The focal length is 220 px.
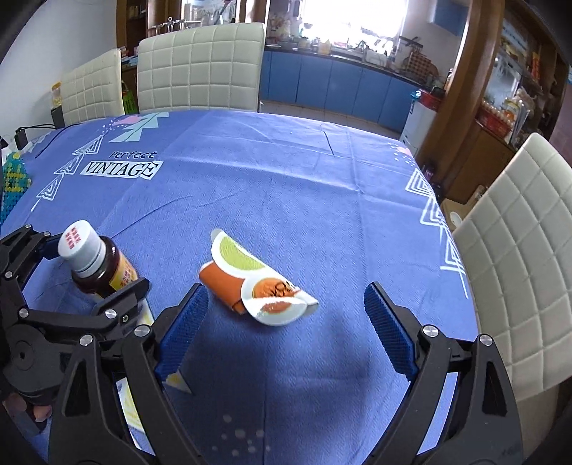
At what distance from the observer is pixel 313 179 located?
0.251 metres

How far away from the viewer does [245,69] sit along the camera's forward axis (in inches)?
17.45

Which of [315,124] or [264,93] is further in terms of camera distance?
[264,93]

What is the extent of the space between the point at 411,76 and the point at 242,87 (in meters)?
3.073

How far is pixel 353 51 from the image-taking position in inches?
84.88

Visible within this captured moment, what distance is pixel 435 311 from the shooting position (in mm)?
155

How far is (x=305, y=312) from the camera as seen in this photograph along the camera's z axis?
0.115 meters

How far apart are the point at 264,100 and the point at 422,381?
308.8 cm

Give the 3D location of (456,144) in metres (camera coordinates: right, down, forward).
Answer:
(1.234, -0.613, 1.144)

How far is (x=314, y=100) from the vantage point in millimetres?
2477

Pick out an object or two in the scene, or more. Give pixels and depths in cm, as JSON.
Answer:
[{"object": "crumpled paper wrapper", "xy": [257, 282], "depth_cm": 12.1}]

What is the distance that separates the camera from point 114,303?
9.9 cm

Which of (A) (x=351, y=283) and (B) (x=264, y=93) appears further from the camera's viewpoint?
(B) (x=264, y=93)

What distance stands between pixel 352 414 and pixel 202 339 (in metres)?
0.115

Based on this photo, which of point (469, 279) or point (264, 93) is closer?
point (469, 279)

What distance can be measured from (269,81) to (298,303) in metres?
2.963

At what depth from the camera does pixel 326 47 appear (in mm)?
2147

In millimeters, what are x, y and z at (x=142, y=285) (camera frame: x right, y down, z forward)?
(-102, 40, 131)
